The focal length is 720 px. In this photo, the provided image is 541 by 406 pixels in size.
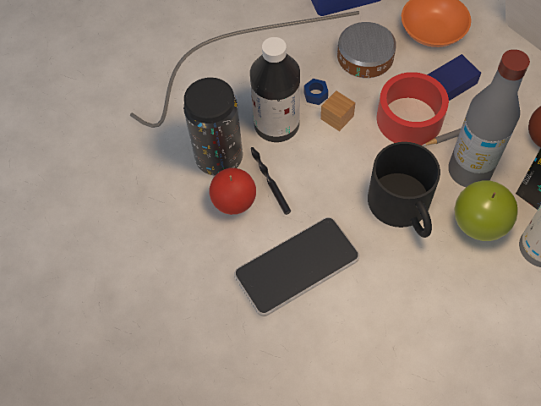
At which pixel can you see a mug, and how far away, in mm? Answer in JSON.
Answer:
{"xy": [404, 178], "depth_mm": 983}

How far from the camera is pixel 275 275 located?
0.917m

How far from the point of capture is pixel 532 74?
3.498 ft

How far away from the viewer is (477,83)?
1059 mm

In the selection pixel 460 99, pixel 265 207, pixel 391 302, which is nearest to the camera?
pixel 391 302

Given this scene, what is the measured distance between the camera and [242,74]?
1082 millimetres

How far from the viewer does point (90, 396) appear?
859mm

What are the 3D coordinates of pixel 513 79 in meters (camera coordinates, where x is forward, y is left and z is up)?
(0.796, -0.268, 0.136)

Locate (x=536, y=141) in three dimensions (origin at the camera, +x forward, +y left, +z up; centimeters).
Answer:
(98.0, -36.1, 8.3)

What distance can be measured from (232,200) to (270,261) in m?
0.092

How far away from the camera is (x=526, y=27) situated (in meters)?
1.063

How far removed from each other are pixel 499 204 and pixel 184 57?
511 millimetres

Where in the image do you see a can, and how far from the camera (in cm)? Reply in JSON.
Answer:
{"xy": [366, 50], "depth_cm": 105.2}

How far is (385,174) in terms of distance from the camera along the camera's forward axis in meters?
0.983

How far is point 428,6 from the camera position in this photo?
1.118 metres

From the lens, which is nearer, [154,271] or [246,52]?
[154,271]

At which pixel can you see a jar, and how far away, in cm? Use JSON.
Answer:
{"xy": [213, 125], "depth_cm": 89.0}

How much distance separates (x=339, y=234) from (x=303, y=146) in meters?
0.149

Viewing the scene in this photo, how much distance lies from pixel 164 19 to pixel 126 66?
10.7cm

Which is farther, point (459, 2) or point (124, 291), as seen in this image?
point (459, 2)
